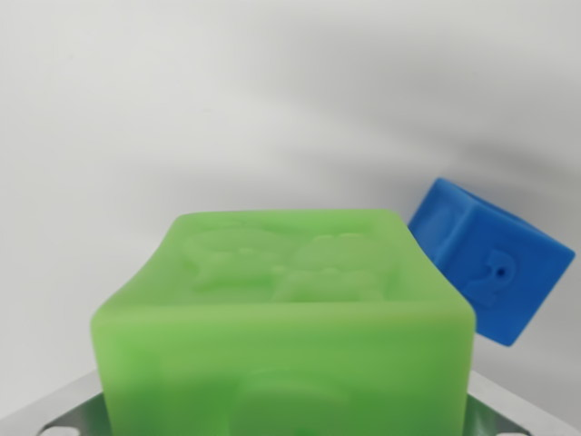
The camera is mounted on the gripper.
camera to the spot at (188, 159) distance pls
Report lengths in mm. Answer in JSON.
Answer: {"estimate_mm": 244}
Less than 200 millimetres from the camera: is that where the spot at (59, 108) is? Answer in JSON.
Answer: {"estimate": false}
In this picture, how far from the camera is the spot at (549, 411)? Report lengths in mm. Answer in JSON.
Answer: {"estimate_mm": 289}
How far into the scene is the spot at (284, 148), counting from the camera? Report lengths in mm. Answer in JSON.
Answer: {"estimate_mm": 243}
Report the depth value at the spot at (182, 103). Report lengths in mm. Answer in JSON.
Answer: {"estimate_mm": 236}
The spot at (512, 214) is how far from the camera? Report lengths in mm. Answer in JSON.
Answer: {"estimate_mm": 251}
